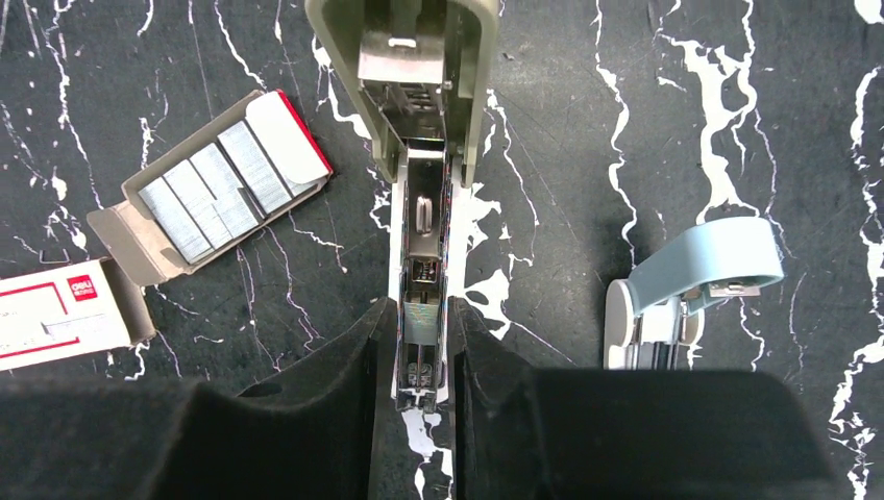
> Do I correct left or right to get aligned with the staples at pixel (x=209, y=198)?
The staples at pixel (x=209, y=198) lies to the gripper's left.
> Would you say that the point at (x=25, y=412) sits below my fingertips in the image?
Yes.
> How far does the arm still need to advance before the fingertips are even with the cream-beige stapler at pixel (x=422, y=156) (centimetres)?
Measured along the approach axis, the fingertips are short of the cream-beige stapler at pixel (x=422, y=156) by 2.2cm.
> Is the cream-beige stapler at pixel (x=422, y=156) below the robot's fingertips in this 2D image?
No.
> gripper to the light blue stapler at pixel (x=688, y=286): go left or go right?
To center on the light blue stapler at pixel (x=688, y=286), the arm must translate right.
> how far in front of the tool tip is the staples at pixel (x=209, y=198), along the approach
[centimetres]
The gripper's remaining advance to be level with the staples at pixel (x=209, y=198) is 4.8cm.
